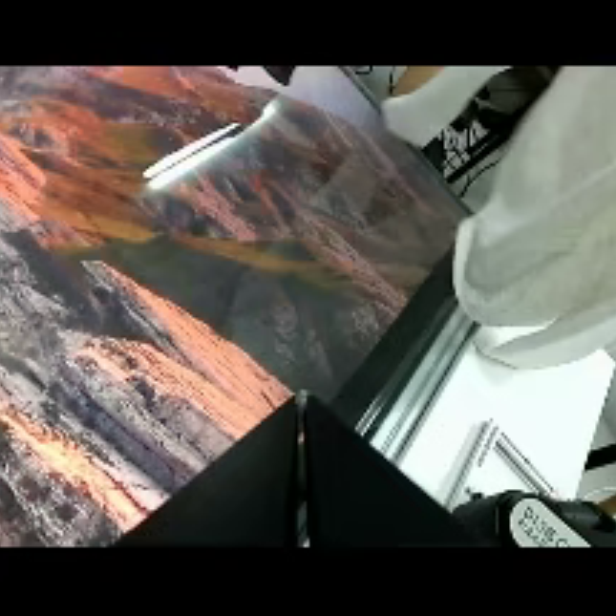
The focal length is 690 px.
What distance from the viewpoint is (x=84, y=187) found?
0.695m

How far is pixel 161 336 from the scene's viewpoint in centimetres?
67.5

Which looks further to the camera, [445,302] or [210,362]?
[445,302]

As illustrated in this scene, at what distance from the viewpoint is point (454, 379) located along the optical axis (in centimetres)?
90.6

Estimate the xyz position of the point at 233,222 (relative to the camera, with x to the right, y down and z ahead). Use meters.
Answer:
(-0.086, -0.100, 0.798)

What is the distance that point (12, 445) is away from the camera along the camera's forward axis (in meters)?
0.546

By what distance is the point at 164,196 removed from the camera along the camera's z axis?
2.471 ft

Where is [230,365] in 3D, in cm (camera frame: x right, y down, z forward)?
(-8.0, 5.9, 70.9)

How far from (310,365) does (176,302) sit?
6.75 inches

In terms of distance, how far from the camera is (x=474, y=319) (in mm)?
936

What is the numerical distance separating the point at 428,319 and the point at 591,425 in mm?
331

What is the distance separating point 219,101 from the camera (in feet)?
2.867

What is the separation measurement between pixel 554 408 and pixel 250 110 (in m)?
0.603

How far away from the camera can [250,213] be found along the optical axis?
2.696 feet

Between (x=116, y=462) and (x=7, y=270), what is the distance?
7.78 inches

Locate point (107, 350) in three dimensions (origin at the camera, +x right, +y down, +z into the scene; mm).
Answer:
(-186, 40, 632)

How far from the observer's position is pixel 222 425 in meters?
0.672

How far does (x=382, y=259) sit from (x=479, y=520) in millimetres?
377

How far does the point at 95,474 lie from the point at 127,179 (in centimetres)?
32.0

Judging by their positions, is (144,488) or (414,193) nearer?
(144,488)
